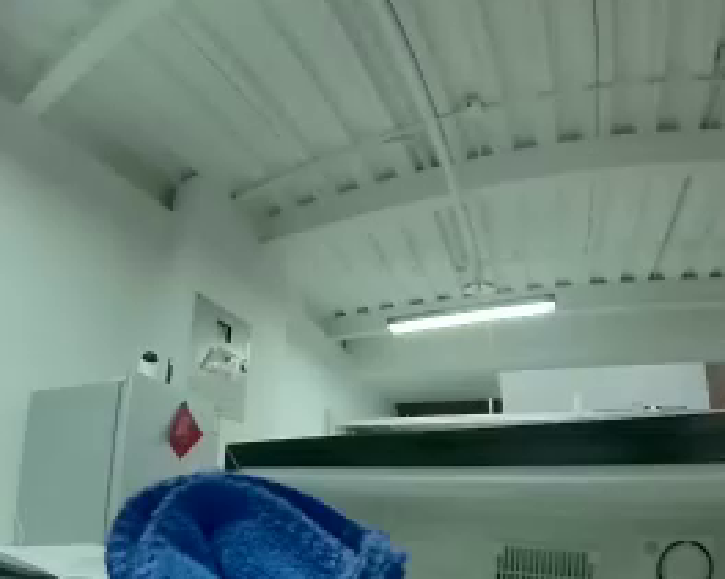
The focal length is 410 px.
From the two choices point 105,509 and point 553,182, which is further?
point 553,182

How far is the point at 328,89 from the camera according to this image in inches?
78.34

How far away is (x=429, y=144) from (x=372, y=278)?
1.44 metres

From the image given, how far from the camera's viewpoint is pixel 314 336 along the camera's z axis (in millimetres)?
3657

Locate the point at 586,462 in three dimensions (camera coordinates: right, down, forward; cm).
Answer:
(10.6, 7.0, 17.7)

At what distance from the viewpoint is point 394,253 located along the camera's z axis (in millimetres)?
3255

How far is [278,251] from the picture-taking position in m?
2.96

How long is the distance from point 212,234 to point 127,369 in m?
0.98

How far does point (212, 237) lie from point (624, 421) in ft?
7.92

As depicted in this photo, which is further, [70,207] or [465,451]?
[70,207]

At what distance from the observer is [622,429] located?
0.574 feet

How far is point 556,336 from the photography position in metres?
3.67

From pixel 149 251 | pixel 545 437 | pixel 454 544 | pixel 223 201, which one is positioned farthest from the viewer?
pixel 223 201

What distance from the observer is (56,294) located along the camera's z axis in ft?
4.80

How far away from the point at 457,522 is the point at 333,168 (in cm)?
230.2

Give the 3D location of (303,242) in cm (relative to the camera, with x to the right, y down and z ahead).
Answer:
(-39.1, -32.4, 293.4)

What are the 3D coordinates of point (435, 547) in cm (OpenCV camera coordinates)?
(8.9, 25.6, 38.2)

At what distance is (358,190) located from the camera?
2612 mm

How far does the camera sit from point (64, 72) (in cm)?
146.4

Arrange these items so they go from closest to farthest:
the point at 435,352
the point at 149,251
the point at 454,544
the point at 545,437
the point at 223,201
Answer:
1. the point at 545,437
2. the point at 454,544
3. the point at 149,251
4. the point at 223,201
5. the point at 435,352

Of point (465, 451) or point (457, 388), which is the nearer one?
point (465, 451)

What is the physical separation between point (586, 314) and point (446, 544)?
366.6cm

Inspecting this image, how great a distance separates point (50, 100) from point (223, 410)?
173.4 centimetres
